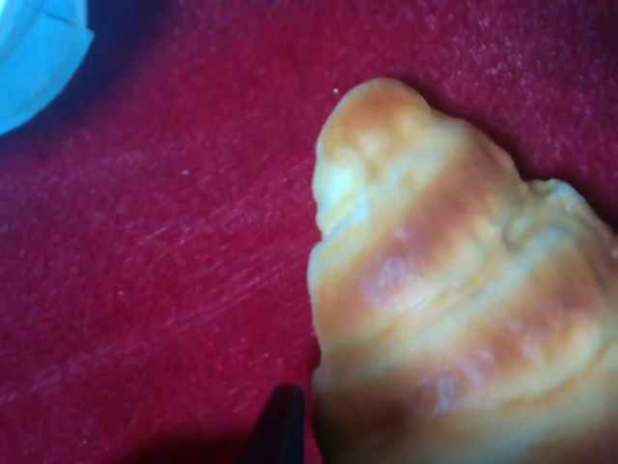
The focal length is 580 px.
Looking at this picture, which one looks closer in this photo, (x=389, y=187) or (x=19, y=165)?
(x=389, y=187)

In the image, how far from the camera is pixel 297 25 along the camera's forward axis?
0.121m

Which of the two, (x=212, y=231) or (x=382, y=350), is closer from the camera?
(x=382, y=350)

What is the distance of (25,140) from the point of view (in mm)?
127

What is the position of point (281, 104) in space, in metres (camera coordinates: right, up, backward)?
(-0.007, 0.028, -0.125)

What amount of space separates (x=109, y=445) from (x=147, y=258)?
49 millimetres

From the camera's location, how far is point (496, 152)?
0.112 m

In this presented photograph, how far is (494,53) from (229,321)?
0.082 m

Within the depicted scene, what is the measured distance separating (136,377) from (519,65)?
111mm

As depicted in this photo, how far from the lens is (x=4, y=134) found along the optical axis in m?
0.127

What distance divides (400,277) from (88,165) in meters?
0.072

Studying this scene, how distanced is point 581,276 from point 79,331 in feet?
0.351

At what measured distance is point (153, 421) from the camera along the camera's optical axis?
0.142 metres

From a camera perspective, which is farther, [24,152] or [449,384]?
[24,152]

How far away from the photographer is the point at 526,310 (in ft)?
0.314

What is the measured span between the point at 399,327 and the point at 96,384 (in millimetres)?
80

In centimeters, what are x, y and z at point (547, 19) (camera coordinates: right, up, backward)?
(4.8, 4.4, -12.2)

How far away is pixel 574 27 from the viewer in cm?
12.2

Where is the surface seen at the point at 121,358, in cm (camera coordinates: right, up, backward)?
(-4.6, -2.9, -13.8)

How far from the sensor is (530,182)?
0.118 meters

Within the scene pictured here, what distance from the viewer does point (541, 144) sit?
12.7 centimetres
